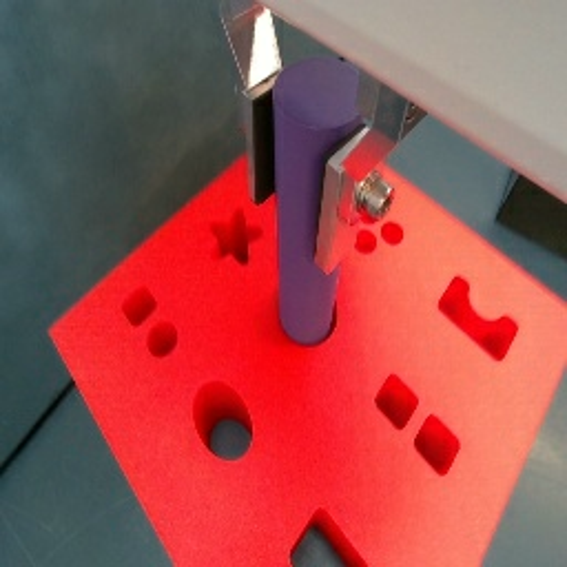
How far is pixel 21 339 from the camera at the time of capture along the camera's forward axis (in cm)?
22.7

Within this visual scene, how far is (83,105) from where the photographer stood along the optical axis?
0.825ft

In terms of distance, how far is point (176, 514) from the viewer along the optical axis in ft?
0.545

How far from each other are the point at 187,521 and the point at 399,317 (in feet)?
0.471

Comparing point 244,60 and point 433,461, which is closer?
point 244,60

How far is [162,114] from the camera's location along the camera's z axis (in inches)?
11.30

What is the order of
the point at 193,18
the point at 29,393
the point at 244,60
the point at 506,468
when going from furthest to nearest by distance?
the point at 193,18 → the point at 29,393 → the point at 506,468 → the point at 244,60

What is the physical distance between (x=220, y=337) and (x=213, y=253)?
5.1cm

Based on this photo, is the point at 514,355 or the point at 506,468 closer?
the point at 506,468

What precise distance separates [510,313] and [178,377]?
19.9 cm

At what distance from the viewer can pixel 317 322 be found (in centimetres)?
19.1

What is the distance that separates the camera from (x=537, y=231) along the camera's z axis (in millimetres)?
289

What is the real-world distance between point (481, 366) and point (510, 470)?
1.65 inches

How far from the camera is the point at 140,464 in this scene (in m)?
0.177

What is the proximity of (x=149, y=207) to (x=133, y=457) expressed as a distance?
0.513 feet

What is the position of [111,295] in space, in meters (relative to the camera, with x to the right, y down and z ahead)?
(-0.106, 0.005, 0.221)

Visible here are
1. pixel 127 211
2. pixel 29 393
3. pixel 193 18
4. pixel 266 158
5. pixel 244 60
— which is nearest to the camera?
pixel 244 60

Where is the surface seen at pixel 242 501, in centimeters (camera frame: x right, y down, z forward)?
(-1.7, 7.9, 16.8)

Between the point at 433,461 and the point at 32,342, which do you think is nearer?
the point at 433,461

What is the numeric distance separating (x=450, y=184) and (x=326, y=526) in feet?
0.852

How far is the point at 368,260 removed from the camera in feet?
0.746

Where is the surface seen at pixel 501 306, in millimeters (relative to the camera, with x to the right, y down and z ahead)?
(137, 9, 209)

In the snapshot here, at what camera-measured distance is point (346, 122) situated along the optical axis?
0.375ft
